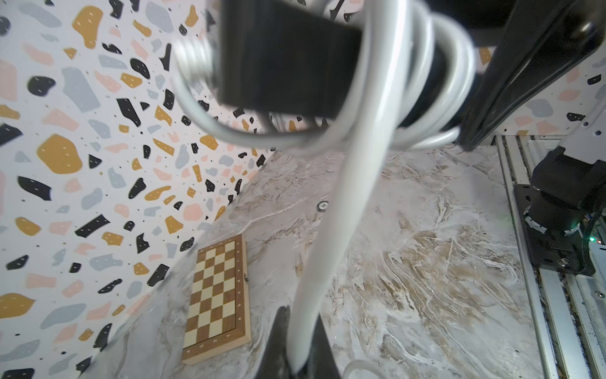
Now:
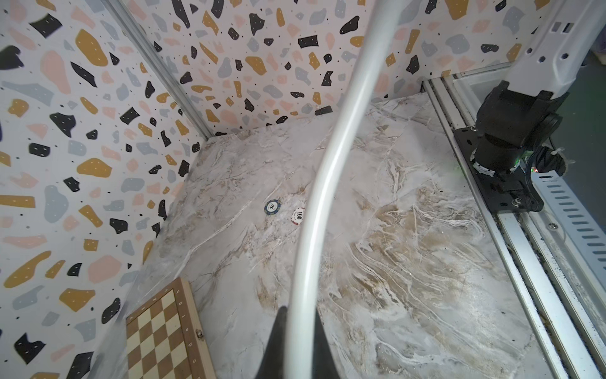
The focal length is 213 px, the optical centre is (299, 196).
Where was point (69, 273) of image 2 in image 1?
[175, 206]
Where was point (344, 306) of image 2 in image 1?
[365, 297]
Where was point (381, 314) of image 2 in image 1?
[396, 313]
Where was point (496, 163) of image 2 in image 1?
[550, 221]
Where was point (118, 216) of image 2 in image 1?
[211, 179]
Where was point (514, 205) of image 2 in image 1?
[560, 264]
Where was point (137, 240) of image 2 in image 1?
[216, 201]
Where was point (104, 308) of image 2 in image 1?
[184, 240]
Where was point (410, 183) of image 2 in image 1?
[455, 219]
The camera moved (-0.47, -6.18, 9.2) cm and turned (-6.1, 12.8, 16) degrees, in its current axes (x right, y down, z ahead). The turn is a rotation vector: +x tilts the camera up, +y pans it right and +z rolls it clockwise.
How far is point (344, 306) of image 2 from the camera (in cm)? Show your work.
Same point in image 1: (365, 297)
Lens distortion: small, but non-square pixels can throw off triangulation
Estimated depth ≈ 34.6 cm
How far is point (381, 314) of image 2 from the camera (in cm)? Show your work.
Same point in image 1: (396, 313)
Lens distortion: small, but non-square pixels can throw off triangulation
Estimated depth ≈ 32.6 cm
